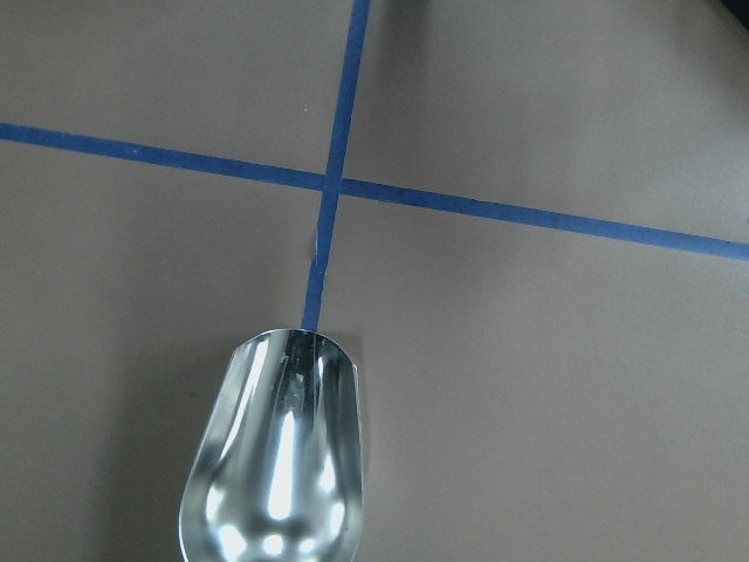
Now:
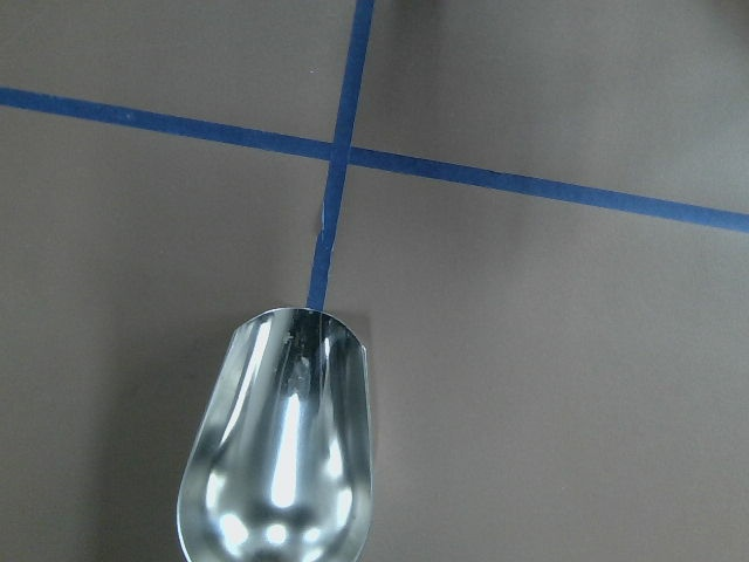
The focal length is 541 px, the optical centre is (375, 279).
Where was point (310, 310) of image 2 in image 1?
[305, 331]
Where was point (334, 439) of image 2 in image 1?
[327, 454]
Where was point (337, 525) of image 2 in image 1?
[331, 535]
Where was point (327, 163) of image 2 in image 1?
[319, 193]
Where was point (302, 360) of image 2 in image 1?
[297, 376]
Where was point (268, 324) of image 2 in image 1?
[265, 344]
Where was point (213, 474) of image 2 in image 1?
[213, 488]
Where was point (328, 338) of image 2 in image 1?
[321, 358]
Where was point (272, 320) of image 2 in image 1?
[268, 340]
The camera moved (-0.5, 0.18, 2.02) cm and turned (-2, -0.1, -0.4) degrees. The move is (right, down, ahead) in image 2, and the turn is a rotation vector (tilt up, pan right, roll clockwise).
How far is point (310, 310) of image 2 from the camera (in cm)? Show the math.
In image 1: (305, 331)
Lens distortion: small
Corrected for the turn = (305, 331) rotated by (2, 0.1, 0.4) degrees = (306, 312)
Disparity in x = 306 − 310 = -4 px, too small to triangulate
Depth by eye ≈ 30.1 cm
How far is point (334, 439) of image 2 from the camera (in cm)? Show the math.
In image 1: (327, 454)
Lens distortion: small
Corrected for the turn = (327, 454) rotated by (2, 0.1, 0.4) degrees = (327, 433)
Disparity in x = 327 − 334 = -7 px, too small to triangulate
Depth by eye ≈ 29.1 cm
